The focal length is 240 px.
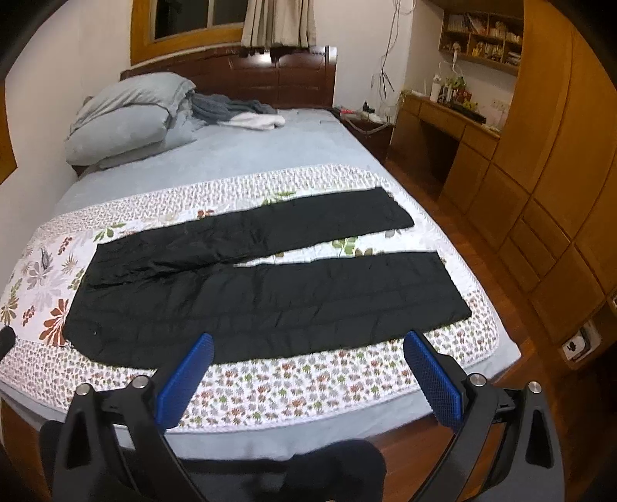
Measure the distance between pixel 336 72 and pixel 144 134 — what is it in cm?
158.6

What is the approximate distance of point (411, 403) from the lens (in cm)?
34.1

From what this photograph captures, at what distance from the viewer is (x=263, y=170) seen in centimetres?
85.0

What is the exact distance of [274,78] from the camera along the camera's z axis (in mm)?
1418

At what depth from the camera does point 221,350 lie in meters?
0.381

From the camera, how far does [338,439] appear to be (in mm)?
312

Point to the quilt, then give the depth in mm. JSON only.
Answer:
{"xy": [270, 390], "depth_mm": 347}

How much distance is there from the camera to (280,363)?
1.250 feet

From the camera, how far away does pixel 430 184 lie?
1919 mm

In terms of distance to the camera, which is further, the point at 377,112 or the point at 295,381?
the point at 377,112

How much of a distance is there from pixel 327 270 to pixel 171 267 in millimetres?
362

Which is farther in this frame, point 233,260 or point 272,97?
point 272,97

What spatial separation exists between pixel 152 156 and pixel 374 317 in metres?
1.277

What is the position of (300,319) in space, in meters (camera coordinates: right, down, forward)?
(-0.015, 0.103, 0.434)

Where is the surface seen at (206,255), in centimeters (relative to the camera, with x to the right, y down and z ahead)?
(-23.1, -1.9, 50.5)

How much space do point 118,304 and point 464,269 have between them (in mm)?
875

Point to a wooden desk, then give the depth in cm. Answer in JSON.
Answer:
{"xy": [444, 116], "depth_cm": 137.9}

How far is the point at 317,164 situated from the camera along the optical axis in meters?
0.901

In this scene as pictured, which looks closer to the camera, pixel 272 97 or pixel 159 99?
pixel 159 99
